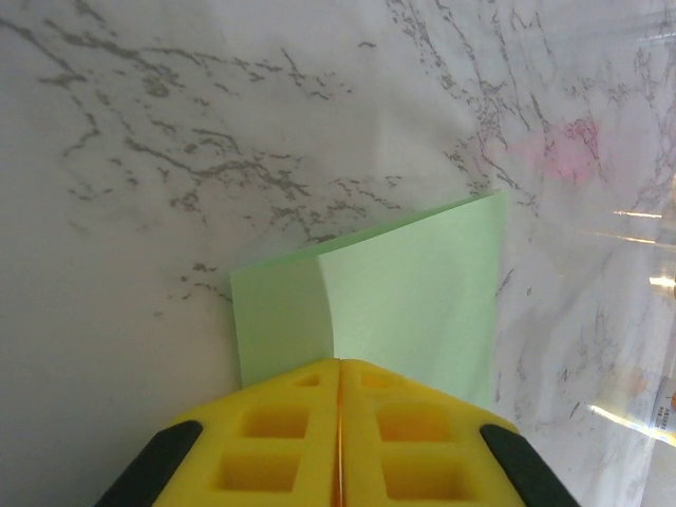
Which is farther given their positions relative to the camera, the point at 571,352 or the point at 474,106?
the point at 571,352

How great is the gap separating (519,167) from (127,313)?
12.6cm

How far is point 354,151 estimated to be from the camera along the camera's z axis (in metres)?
0.09

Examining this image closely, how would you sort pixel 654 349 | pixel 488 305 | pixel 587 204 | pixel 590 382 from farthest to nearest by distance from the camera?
pixel 654 349 → pixel 590 382 → pixel 587 204 → pixel 488 305

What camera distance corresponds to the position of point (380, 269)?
0.322ft

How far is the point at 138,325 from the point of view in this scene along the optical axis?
0.06 m

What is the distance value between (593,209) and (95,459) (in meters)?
0.22

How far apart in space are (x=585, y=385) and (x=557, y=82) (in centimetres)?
19.0

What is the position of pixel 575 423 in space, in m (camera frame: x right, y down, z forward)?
(0.145, 0.104, 0.249)

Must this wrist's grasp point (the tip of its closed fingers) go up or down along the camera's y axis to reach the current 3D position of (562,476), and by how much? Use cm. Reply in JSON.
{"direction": "down", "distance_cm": 10.9}

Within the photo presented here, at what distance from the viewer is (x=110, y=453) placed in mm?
64

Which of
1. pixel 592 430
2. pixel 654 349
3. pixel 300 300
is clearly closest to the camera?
pixel 300 300

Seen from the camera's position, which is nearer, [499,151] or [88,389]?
[88,389]

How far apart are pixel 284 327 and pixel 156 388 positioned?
0.083 feet

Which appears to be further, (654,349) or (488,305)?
(654,349)

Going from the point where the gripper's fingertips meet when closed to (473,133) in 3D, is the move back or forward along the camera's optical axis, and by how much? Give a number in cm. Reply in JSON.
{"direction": "forward", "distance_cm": 2.1}

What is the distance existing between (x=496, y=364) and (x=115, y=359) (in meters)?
0.14

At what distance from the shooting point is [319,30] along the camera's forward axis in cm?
7.6

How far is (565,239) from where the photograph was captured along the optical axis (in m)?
0.18

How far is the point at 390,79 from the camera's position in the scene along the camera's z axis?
9.0 centimetres

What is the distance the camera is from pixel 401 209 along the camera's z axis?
0.332 feet

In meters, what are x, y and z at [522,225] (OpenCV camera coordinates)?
(0.067, -0.009, 0.149)

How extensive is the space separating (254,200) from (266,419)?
3.8cm

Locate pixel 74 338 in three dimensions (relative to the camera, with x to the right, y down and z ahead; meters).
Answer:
(-0.037, 0.012, 0.058)

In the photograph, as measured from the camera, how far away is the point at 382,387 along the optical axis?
78 millimetres

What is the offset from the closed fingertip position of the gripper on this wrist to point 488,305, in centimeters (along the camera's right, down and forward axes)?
(5.1, -1.1, 4.5)

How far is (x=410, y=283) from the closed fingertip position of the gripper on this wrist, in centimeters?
3.1
